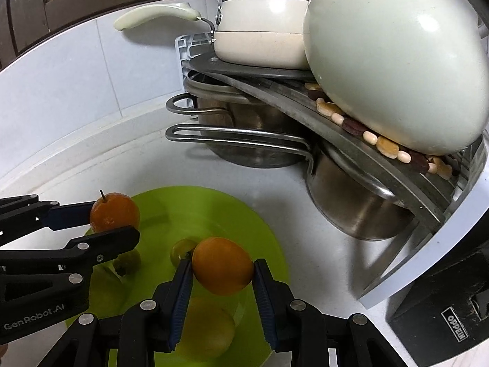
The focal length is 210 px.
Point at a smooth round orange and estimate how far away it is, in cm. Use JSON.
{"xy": [222, 266], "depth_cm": 10.8}
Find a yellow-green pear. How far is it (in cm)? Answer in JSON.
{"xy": [207, 329], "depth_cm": 11.9}
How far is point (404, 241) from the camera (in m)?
0.189
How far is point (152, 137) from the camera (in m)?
0.362
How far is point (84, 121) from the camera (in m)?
0.302
